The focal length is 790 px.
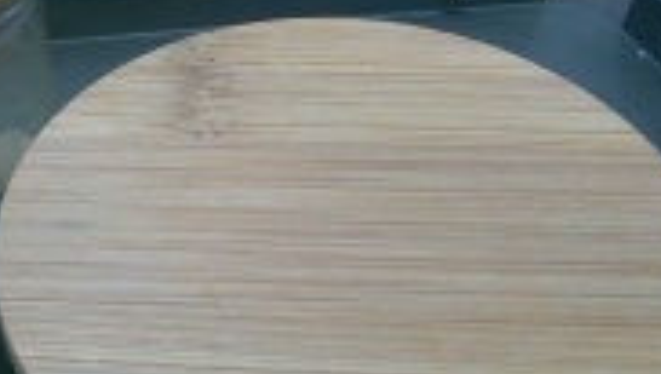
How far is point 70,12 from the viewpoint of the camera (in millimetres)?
245

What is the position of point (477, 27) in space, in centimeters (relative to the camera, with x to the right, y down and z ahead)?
(4.9, -5.5, 27.6)

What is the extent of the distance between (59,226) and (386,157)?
0.090ft

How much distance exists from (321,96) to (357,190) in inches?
0.49

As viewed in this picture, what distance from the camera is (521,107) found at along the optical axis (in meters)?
0.073

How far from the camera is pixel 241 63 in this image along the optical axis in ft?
0.248

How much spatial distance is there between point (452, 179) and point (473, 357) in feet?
0.056

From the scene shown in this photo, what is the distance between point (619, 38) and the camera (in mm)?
279

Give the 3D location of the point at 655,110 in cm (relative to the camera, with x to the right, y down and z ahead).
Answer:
(9.7, -2.3, 24.9)

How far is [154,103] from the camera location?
0.232 feet

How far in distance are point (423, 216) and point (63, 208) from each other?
0.028 metres

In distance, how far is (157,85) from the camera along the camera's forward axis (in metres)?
0.073

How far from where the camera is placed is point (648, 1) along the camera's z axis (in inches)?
10.72

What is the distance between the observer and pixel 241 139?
68mm

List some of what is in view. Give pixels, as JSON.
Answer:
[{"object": "glass jar", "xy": [361, 288]}]
